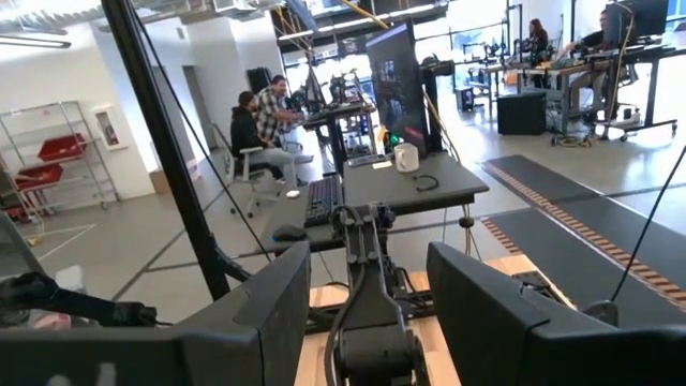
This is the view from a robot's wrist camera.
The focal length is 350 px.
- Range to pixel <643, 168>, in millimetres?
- Depth: 3319 millimetres.
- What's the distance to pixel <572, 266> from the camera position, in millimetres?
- I'd estimate 2185 millimetres.
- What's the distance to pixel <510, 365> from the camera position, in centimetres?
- Maybe 6.5 centimetres.
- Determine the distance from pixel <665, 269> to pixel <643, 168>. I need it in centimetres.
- I'd say 180.8 centimetres.
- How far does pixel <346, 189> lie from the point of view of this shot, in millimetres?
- It's about 1318 millimetres away.
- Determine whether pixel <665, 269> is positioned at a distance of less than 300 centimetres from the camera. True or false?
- True
